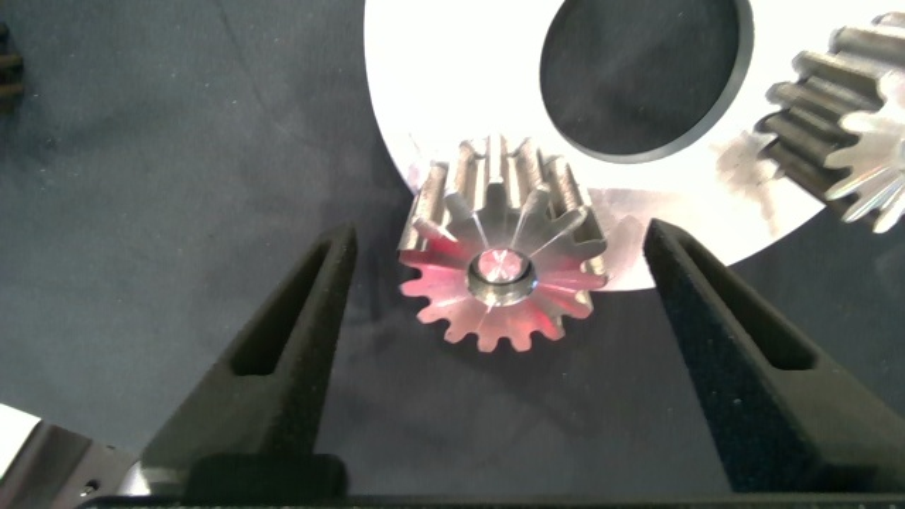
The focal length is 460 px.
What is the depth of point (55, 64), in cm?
12.9
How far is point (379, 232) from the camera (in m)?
0.152
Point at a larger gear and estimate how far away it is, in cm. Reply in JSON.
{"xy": [504, 245], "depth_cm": 10.4}
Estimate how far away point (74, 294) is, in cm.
17.7
